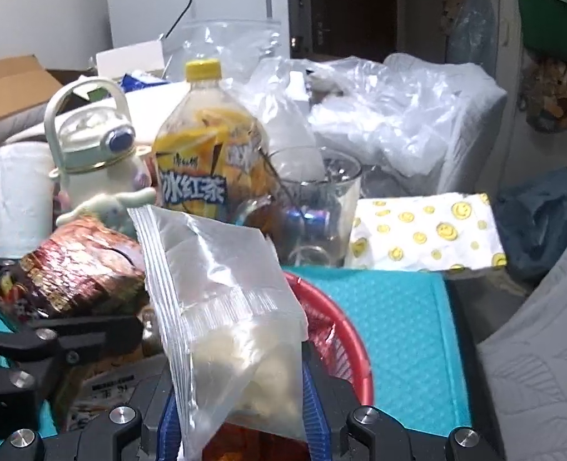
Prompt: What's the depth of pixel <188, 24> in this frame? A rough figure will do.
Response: About 499 millimeters

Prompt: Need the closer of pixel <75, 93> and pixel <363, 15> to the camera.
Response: Pixel <75, 93>

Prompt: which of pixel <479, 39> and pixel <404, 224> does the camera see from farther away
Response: Pixel <479, 39>

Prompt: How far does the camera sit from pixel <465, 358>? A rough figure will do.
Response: About 228 millimeters

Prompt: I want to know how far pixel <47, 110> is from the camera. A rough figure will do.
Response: About 242 millimeters

